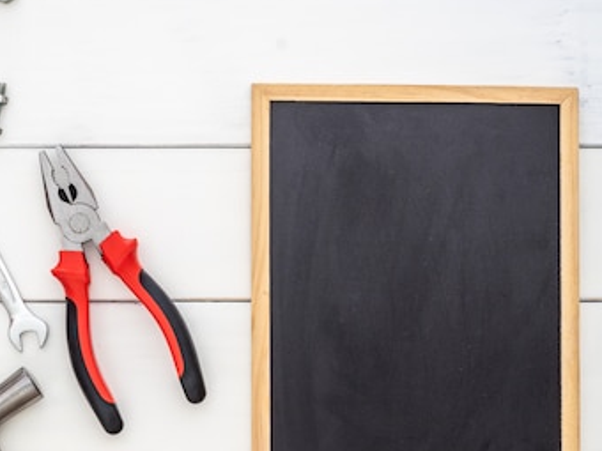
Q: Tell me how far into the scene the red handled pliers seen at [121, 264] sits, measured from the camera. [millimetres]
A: ~983mm.
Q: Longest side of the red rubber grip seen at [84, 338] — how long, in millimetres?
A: ~115mm.
